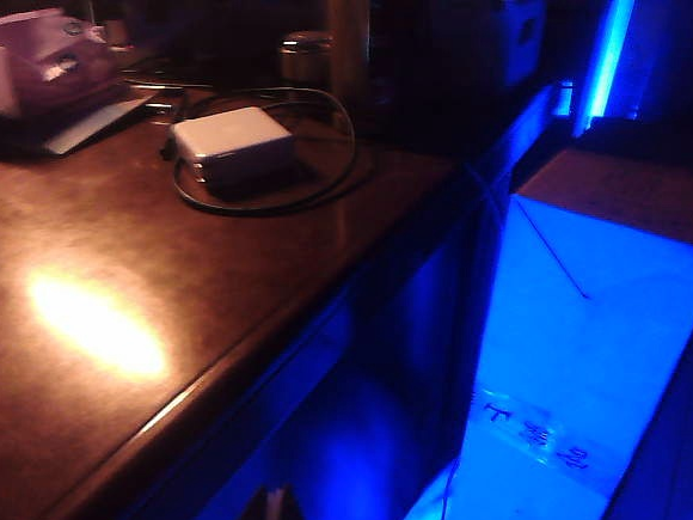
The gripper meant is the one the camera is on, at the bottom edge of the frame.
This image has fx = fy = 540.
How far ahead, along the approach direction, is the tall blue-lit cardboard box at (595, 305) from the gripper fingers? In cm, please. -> 21.9 cm.
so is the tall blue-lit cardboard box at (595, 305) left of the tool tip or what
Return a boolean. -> False
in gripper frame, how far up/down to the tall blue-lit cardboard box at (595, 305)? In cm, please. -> Down: 10.3 cm.
